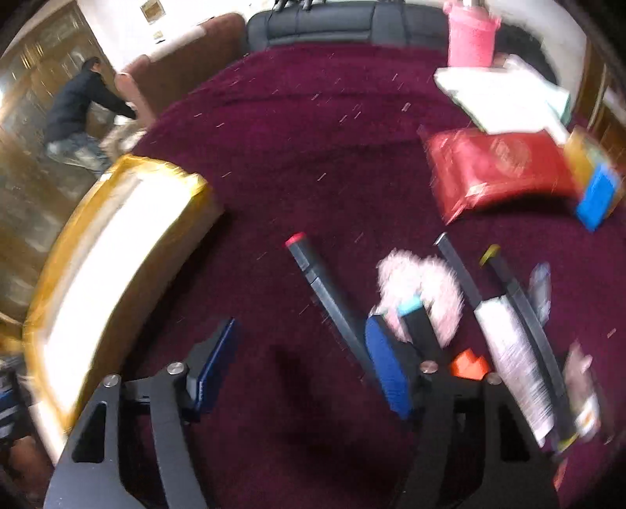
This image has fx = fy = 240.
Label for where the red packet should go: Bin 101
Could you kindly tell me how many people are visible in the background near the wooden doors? One person.
I want to know how far the red packet @ (497, 168) is from the camera. Measure in mm. Reply in plain English. Estimated at 127mm.
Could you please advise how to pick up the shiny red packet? Grip it gently, without squeezing hard.
How much distance separates the camera from point (292, 336), in mm? Reply in plain English. Around 136mm.
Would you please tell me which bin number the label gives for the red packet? The label gives bin 101 for the red packet.
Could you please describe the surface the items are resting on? They are resting on a dark maroon cloth.
